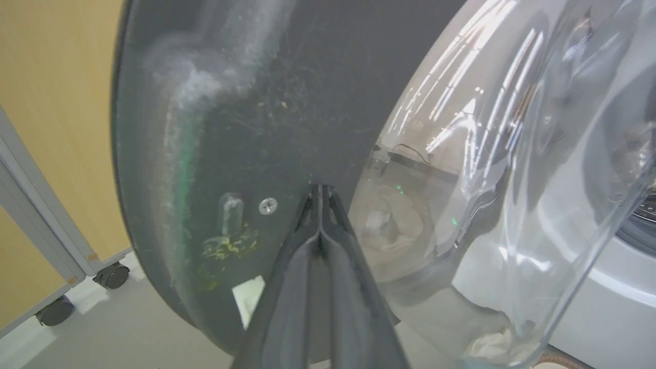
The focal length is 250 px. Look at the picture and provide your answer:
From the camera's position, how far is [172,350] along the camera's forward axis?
517 millimetres

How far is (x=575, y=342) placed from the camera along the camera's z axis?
463mm

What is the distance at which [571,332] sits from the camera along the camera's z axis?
46.0cm
